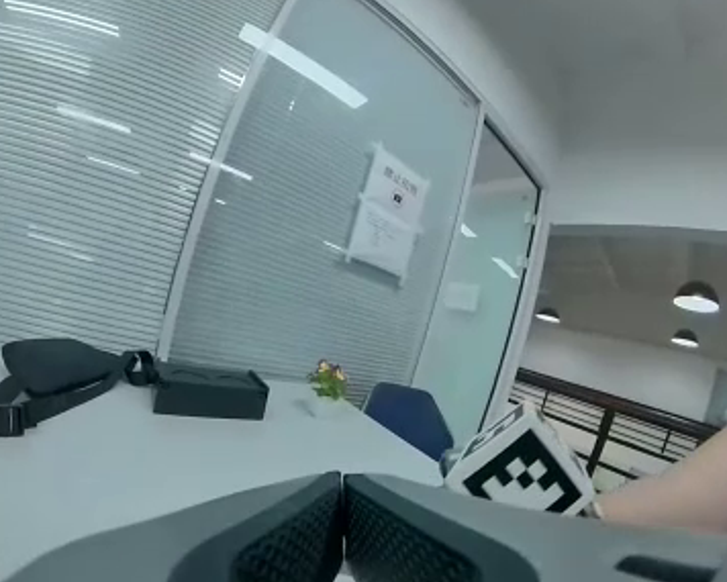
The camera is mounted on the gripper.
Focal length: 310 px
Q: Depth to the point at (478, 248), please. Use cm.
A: Somewhere near 165.6 cm.
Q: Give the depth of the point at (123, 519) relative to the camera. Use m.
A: I'd estimate 0.223 m.
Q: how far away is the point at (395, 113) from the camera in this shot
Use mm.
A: Looks like 1190 mm.
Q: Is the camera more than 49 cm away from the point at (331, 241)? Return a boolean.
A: true
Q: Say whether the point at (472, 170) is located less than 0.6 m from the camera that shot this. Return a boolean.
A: false
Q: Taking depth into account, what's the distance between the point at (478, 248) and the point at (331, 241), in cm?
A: Close to 94.4 cm.
